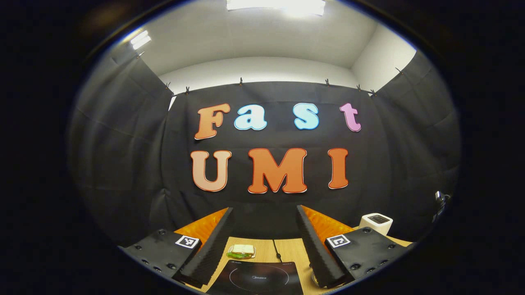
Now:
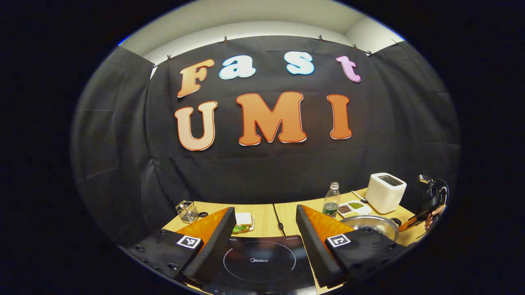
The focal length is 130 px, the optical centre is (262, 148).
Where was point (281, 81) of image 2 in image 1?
[289, 136]
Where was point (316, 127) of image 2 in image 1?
[316, 179]
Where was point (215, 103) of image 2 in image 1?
[229, 153]
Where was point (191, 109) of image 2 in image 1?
[207, 153]
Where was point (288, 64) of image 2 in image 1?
[296, 118]
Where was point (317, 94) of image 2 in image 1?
[319, 149]
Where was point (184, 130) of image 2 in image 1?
[199, 171]
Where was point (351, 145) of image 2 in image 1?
[347, 191]
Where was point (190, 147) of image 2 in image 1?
[203, 187]
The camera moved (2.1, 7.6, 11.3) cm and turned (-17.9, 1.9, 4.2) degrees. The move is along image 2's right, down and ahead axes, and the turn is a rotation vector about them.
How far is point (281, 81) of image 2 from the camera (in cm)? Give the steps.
Match in image 1: (289, 136)
Lens distortion: too large to triangulate
Estimated depth ≈ 58.4 cm
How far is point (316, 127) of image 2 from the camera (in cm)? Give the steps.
Match in image 1: (316, 179)
Lens distortion: too large to triangulate
Estimated depth ≈ 59.2 cm
